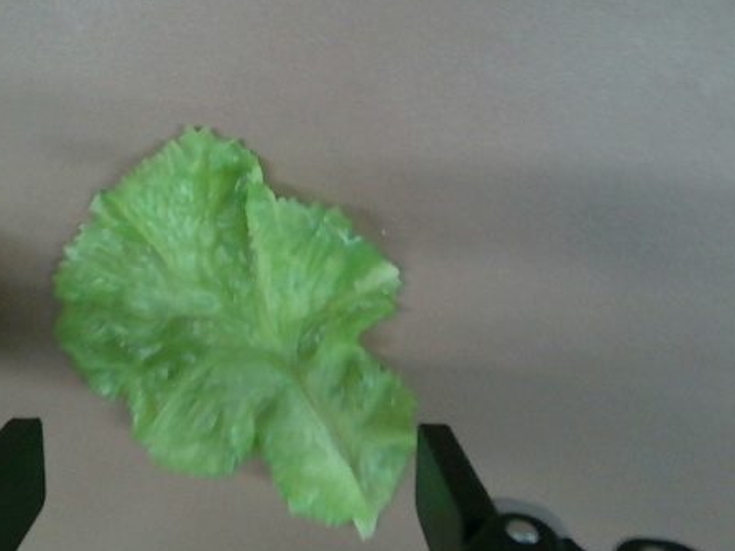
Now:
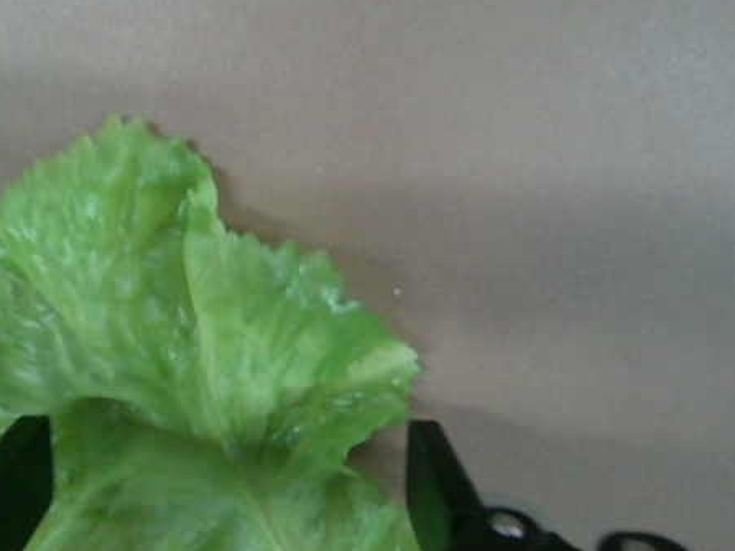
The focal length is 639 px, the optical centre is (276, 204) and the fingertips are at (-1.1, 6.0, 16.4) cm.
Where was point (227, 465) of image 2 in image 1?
[278, 354]
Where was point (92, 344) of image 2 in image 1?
[185, 279]
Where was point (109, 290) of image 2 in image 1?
[196, 241]
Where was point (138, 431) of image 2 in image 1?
[217, 336]
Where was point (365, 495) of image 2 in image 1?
[370, 367]
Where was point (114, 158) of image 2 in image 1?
[194, 155]
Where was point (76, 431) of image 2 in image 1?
[174, 340]
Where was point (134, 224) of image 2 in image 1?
[209, 198]
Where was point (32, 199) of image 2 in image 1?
[145, 185]
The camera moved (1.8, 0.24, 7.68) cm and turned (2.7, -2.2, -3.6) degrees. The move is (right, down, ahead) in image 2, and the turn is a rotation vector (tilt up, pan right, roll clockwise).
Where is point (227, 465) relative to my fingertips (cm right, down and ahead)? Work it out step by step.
Same point in image 1: (278, 354)
Lens distortion: small
Without the rotation = (278, 354) rotated by (-2.7, 2.2, 3.6) degrees = (292, 387)
Disparity in y = 387 - 465 = -78 px
Pixels from centre = 387 - 204 = 183 px
Depth = (focal length * move down - pixels from centre * move ahead) / disparity = (639 * 0.24 - 183 * 7.68) / (-78) = (153.36 - 1405.44) / (-78) = -1252.08 / (-78) = 16.1 cm
Right of the camera = (x - centre x) * depth / focal length = (227 - 276) * 16.1 / 639 = -1.2 cm
Down from the camera = (y - centre y) * depth / focal length = (465 - 204) * 16.1 / 639 = 6.6 cm
Offset = (right, down, depth) - fingertips = (-1.2, 6.6, 16.1) - (-1.1, 6.0, 16.4) = (-0.1, 0.6, -0.3) cm
Would closing now pinch that exact spot? yes
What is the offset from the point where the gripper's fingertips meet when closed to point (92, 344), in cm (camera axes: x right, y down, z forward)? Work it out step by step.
Same point in image 1: (185, 279)
Lens distortion: small
Without the rotation = (185, 279) rotated by (-2.7, 2.2, 3.6) degrees = (204, 304)
Disparity in x = 204 - 92 = 112 px
Pixels from centre = 204 - 276 = -72 px
Depth = (focal length * move right - pixels from centre * move ahead) / disparity = (639 * 1.8 - (-72) * 7.68) / 112 = (1150.2 - (-552.96)) / 112 = 1703.16 / 112 = 15.2 cm
Right of the camera = (x - centre x) * depth / focal length = (92 - 276) * 15.2 / 639 = -4.4 cm
Down from the camera = (y - centre y) * depth / focal length = (344 - 204) * 15.2 / 639 = 3.3 cm
Offset = (right, down, depth) - fingertips = (-4.4, 3.3, 15.2) - (-1.1, 6.0, 16.4) = (-3.3, -2.7, -1.2) cm
Would closing now pinch that exact spot? no
